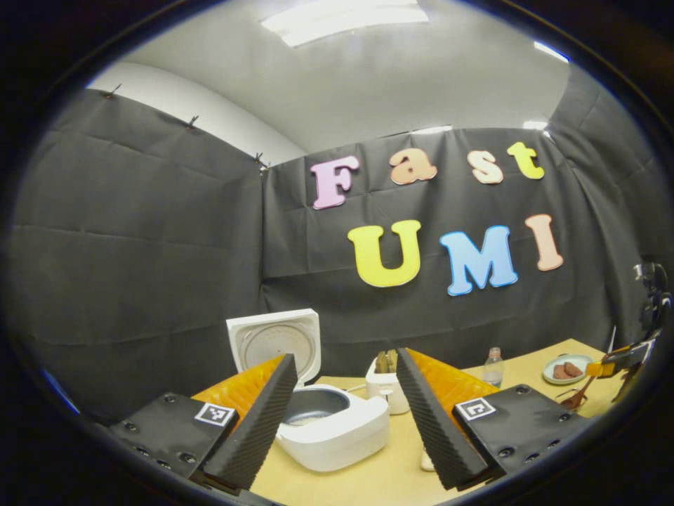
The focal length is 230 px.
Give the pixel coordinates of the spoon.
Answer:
(572, 399)

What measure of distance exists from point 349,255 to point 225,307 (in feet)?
2.186

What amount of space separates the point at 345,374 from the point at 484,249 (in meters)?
0.940

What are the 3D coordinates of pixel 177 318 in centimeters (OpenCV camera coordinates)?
(-63.6, 29.0, 69.5)

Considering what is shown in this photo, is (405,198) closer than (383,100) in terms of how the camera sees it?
Yes

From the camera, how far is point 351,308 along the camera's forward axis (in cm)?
100.0

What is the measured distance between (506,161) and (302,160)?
1262 mm

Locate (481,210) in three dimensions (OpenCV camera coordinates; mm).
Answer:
(673, -228, 877)

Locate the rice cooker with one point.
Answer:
(335, 426)

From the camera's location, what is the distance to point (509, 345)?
27.74 inches

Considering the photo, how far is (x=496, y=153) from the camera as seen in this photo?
88.3 cm

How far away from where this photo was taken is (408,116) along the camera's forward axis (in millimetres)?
2162

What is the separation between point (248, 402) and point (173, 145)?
1.218 meters

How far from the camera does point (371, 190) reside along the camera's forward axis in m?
1.115

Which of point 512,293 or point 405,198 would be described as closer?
point 512,293

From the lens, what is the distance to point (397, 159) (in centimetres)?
110.0

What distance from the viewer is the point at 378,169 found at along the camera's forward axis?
1.131 m

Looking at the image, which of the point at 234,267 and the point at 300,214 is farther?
the point at 300,214

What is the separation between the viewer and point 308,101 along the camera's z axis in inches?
82.05
